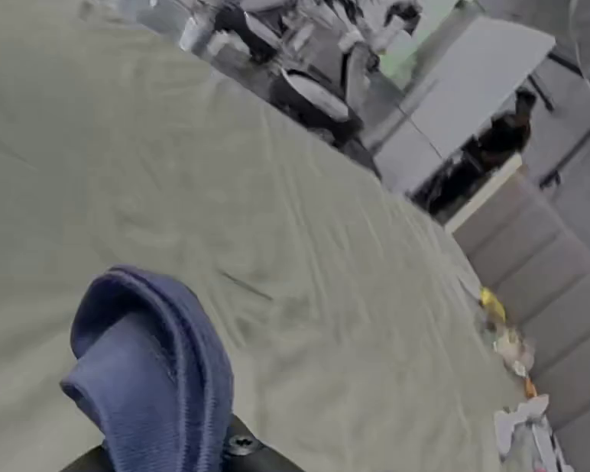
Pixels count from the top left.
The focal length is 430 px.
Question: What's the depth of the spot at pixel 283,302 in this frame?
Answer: Around 49.9 centimeters.

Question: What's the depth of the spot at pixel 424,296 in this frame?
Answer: Around 87.4 centimeters.

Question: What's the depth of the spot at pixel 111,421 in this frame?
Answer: Around 7.8 centimeters.

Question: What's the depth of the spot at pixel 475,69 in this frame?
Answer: Around 323.2 centimeters.

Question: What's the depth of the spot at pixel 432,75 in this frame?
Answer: Around 377.7 centimeters.

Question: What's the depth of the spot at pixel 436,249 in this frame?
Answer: Around 122.0 centimeters.

